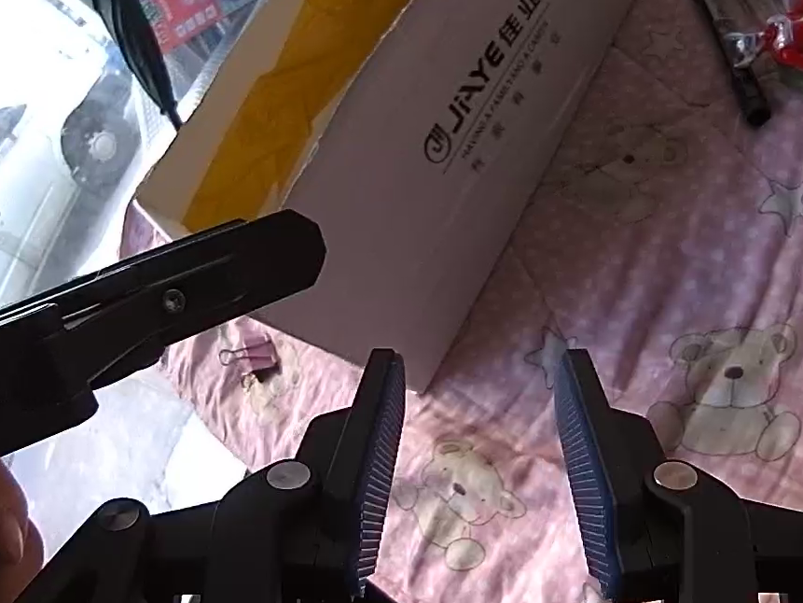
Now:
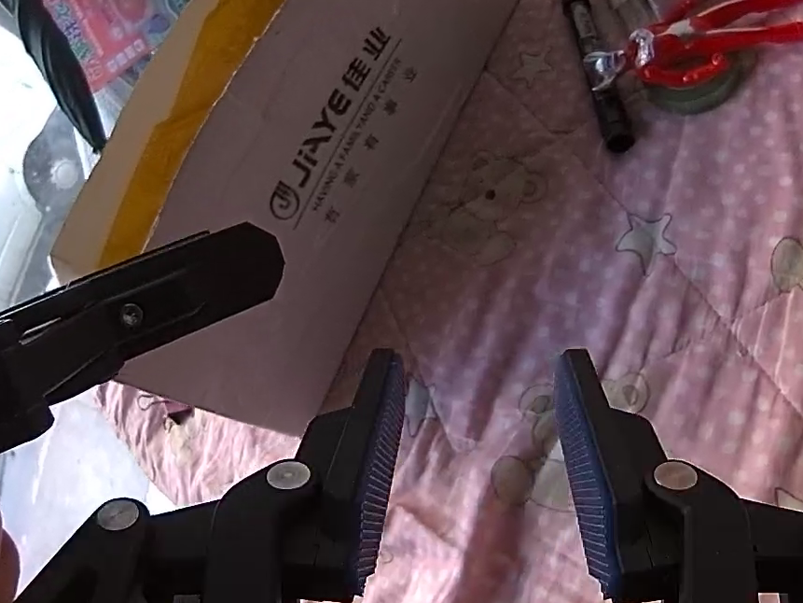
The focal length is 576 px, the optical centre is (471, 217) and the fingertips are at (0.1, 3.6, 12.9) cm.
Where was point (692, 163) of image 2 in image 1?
out of view
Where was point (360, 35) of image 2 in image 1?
out of view
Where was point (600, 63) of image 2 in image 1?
[740, 43]
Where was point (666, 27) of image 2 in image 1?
[800, 16]
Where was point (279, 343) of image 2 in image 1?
[418, 288]
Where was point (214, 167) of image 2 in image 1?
[380, 102]
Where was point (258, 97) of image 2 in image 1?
[423, 39]
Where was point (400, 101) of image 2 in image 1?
[545, 62]
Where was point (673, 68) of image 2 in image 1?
out of view
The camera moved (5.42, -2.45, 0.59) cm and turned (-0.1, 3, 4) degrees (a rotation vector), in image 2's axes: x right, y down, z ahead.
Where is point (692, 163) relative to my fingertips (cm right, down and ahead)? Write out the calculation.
Same point in image 1: out of view, so can't triangulate
Depth ≈ 22.7 cm
Right of the camera ≈ 9.2 cm
Down from the camera ≈ -2.3 cm
Offset = (right, down, depth) - fingertips = (9.2, -2.3, 22.7) - (0.1, 3.6, 12.9) = (9.1, -5.9, 9.8) cm
Is that point where the fingertips would close? no
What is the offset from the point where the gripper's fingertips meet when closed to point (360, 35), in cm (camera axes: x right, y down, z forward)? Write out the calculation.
Same point in image 1: out of view, so can't triangulate
Depth ≈ 27.1 cm
Right of the camera ≈ -5.5 cm
Down from the camera ≈ -9.0 cm
Offset = (right, down, depth) - fingertips = (-5.5, -9.0, 27.1) - (0.1, 3.6, 12.9) = (-5.6, -12.6, 14.2) cm
Is that point where the fingertips would close? no
